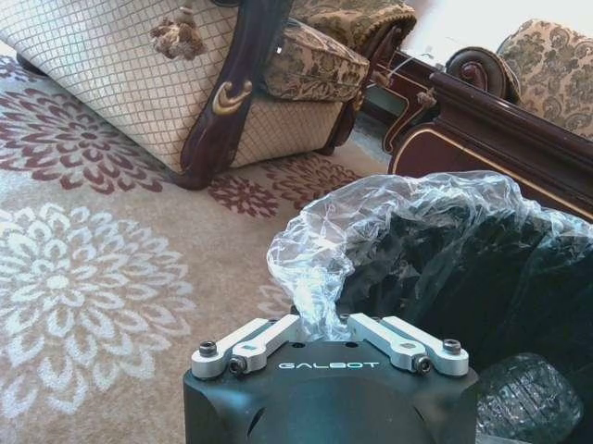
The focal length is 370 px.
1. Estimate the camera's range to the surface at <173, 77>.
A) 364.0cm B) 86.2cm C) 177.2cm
B)
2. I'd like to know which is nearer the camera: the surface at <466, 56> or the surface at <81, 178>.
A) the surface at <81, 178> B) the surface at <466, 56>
A)
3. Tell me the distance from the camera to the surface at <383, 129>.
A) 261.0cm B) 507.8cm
A)
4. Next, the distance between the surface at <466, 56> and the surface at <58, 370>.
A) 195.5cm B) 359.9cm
A)
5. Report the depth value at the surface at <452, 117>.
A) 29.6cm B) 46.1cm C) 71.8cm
C)
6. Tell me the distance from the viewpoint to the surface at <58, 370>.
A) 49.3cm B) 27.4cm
A)
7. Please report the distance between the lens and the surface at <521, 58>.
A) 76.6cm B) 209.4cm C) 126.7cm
B)
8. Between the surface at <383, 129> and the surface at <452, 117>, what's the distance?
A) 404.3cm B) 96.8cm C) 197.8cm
C)
